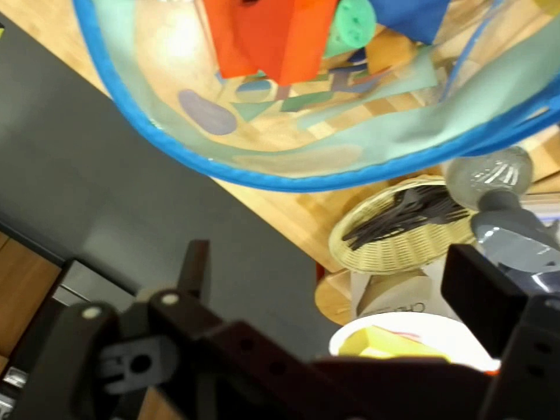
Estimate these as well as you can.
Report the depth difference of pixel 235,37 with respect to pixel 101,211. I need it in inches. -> Approximately -80.2 in
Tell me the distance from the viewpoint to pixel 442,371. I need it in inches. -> Approximately 3.7 in
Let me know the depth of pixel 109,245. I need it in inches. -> Approximately 101.8 in
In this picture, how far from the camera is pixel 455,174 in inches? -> Approximately 15.3 in
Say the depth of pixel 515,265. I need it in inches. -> Approximately 13.3 in
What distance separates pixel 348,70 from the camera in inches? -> Approximately 15.1 in
